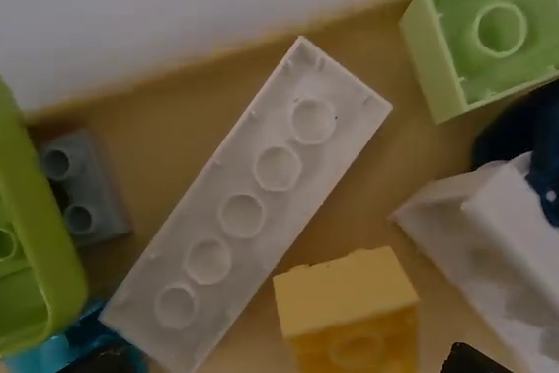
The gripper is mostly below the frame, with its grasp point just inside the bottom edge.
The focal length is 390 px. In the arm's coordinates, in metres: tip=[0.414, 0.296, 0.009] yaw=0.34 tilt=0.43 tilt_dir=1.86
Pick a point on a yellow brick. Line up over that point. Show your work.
Yellow brick: at (359, 354)
Spot straight below the gripper: (285, 363)
Error right in the picture ≈ 0.018 m
Error up in the picture ≈ 0.001 m
Picture right, in the arm's axes = (cos(yaw), sin(yaw)) = (cos(0.34), sin(0.34)) = (0.943, 0.333)
Picture up, in the arm's axes = (-sin(yaw), cos(yaw)) = (-0.333, 0.943)
Move = error right * picture right + error up * picture up = 0.018 * (0.943, 0.333) + 0.001 * (-0.333, 0.943) = (0.017, 0.007) m
New position = tip + move = (0.414, 0.296) + (0.017, 0.007) = (0.431, 0.303) m
Distance to move = sqrt(0.017^2 + 0.007^2) = 0.018 m
Lined up before moving (within 0.02 m)? 0.018 < 0.02, so yes
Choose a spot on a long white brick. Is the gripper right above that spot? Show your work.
Long white brick: at (241, 211)
Spot straight below the gripper: (285, 363)
Error right in the picture ≈ -0.012 m
Error up in the picture ≈ 0.038 m
Picture right, in the arm's axes = (cos(yaw), sin(yaw)) = (cos(0.34), sin(0.34)) = (0.943, 0.333)
Picture up, in the arm's axes = (-sin(yaw), cos(yaw)) = (-0.333, 0.943)
Move = error right * picture right + error up * picture up = -0.012 * (0.943, 0.333) + 0.038 * (-0.333, 0.943) = (-0.024, 0.032) m
New position = tip + move = (0.414, 0.296) + (-0.024, 0.032) = (0.390, 0.328) m
Distance to move = sqrt((-0.024)^2 + 0.032^2) = 0.040 m
Lined up (within 0.02 m)? 0.040 >= 0.02, so no
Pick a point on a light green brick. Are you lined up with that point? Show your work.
Light green brick: at (498, 43)
Spot straight below the gripper: (285, 363)
Error right in the picture ≈ 0.055 m
Error up in the picture ≈ 0.080 m
Picture right, in the arm's axes = (cos(yaw), sin(yaw)) = (cos(0.34), sin(0.34)) = (0.943, 0.333)
Picture up, in the arm's axes = (-sin(yaw), cos(yaw)) = (-0.333, 0.943)
Move = error right * picture right + error up * picture up = 0.055 * (0.943, 0.333) + 0.080 * (-0.333, 0.943) = (0.025, 0.094) m
New position = tip + move = (0.414, 0.296) + (0.025, 0.094) = (0.439, 0.390) m
Distance to move = sqrt(0.025^2 + 0.094^2) = 0.097 m
Lined up (within 0.02 m)? 0.097 >= 0.02, so no
